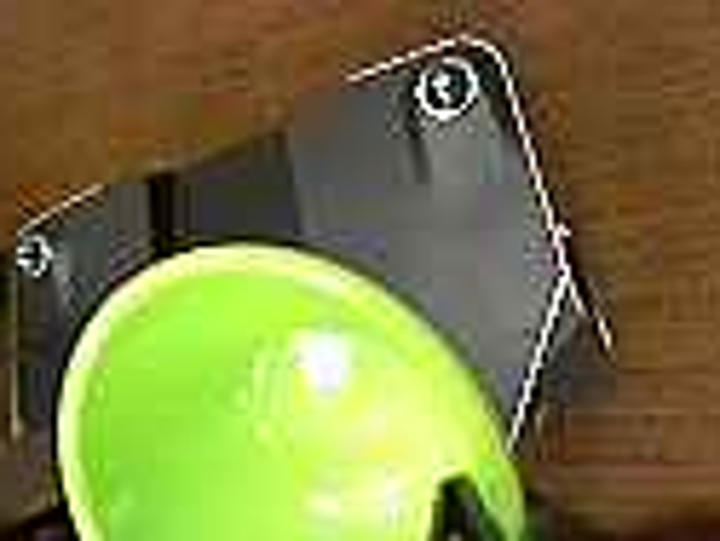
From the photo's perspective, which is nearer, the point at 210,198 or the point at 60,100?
the point at 210,198

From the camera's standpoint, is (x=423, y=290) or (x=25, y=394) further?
(x=25, y=394)

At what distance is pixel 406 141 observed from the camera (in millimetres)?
481

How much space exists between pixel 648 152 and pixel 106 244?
0.670m

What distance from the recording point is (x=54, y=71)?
106.9 cm

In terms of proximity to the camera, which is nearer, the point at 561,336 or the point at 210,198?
the point at 561,336

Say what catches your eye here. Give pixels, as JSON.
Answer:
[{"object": "green bowl", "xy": [285, 405]}]

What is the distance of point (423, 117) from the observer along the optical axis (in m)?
0.476

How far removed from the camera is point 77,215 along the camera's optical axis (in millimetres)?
674

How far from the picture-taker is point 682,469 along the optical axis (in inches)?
23.68

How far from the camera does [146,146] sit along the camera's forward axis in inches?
38.37

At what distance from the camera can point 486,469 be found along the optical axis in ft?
0.435

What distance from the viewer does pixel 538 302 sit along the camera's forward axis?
41.2 centimetres

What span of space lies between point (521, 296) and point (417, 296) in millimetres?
91

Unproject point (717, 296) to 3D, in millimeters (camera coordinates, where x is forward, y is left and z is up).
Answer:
(590, -430, -31)

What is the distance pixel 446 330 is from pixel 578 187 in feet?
1.094

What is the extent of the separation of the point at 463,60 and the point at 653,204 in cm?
33.1

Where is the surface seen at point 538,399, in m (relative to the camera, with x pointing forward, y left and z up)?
(0.408, -0.144, -0.105)
